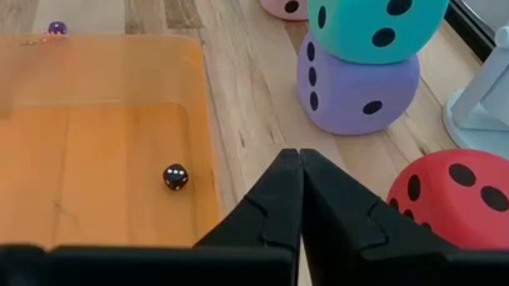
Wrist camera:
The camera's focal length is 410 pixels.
To move the small dark bead seen at (176, 176) farther from the middle of the picture, which way would it have to go, right or left?
A: left B: right

A

After giving the photo a quarter turn to the right, is the gripper above or below the small dark bead seen at (176, 176)?
A: above B: below

B

